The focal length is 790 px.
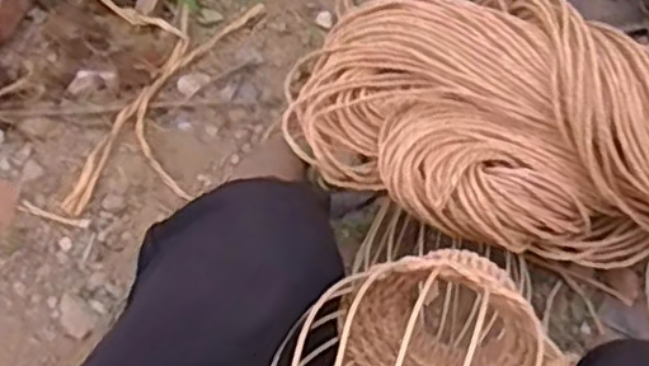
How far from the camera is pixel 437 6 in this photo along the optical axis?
0.80 m

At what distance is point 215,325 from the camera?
0.41 meters

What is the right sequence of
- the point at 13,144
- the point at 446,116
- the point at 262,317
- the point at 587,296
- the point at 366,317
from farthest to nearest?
the point at 13,144
the point at 587,296
the point at 446,116
the point at 366,317
the point at 262,317

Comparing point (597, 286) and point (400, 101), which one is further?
point (597, 286)

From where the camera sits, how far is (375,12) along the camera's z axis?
2.702 ft

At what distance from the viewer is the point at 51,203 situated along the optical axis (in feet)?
3.22

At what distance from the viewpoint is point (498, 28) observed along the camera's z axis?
75.8cm

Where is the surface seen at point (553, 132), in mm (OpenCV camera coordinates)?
(217, -47, 738)

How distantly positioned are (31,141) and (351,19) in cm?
45.1

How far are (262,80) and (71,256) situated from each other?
332 millimetres

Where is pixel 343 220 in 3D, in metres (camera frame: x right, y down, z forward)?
(0.023, 0.044, 0.948)

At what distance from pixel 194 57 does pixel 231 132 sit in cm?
14.2

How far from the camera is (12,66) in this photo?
1.10 m

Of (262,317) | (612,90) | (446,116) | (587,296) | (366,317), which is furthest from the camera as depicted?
(587,296)

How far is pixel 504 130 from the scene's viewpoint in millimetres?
747

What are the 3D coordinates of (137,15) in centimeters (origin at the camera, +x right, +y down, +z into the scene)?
(-26.5, -23.8, 113.2)

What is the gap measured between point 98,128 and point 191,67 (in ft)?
0.49

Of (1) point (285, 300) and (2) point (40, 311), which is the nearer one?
(1) point (285, 300)

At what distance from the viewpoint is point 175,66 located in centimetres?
107.5

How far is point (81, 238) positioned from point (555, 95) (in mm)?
555

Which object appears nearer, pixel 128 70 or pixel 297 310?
pixel 297 310

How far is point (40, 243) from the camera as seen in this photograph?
37.44 inches

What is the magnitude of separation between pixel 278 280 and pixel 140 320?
77 mm
